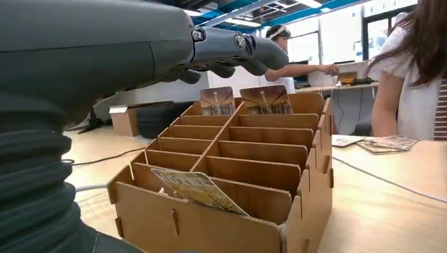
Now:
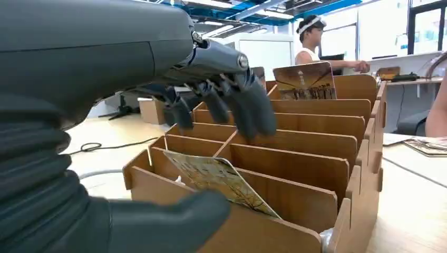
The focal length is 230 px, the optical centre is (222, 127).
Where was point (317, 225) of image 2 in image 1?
[278, 218]
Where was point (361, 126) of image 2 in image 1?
[310, 137]
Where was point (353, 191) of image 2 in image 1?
[303, 189]
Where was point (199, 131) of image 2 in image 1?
[177, 146]
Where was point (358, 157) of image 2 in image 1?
[307, 162]
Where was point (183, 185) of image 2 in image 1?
[166, 196]
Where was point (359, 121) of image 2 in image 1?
[308, 133]
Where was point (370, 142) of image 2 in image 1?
[317, 149]
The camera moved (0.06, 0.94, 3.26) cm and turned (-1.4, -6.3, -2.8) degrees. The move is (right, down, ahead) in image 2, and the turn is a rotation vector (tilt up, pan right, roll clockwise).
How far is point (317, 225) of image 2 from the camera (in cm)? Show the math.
In image 1: (278, 218)
Lens distortion: small
Corrected for the turn = (278, 218) rotated by (1.4, 6.3, 2.8) degrees = (300, 218)
Parallax in x = 300 - 317 = -17 px
Pixels from centre = 300 - 222 = 78 px
Depth = (focal length × move right - pixels from centre × move ahead) / parallax = (230 × 0.06 - 78 × 3.26) / (-17) = (13.8 - 254.28) / (-17) = -240.48 / (-17) = 14.1 cm
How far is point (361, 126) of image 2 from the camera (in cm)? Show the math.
In image 1: (310, 137)
Lens distortion: small
Corrected for the turn = (310, 137) rotated by (1.4, 6.3, 2.8) degrees = (340, 137)
Parallax in x = 340 - 361 = -21 px
Pixels from centre = 340 - 222 = 118 px
Depth = (focal length × move right - pixels from centre × move ahead) / parallax = (230 × 0.06 - 118 × 3.26) / (-21) = (13.8 - 384.68) / (-21) = -370.88 / (-21) = 17.7 cm
